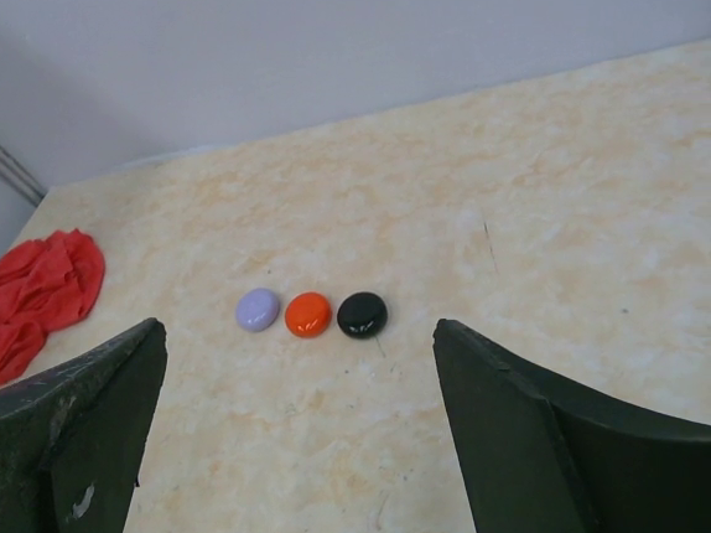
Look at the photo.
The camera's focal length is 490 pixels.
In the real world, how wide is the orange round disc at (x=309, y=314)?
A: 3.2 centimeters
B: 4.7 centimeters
B: 4.7 centimeters

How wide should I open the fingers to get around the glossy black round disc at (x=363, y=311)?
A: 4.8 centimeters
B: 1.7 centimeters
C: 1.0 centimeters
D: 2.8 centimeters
A: 4.8 centimeters

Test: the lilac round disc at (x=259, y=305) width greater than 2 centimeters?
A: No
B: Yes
B: Yes

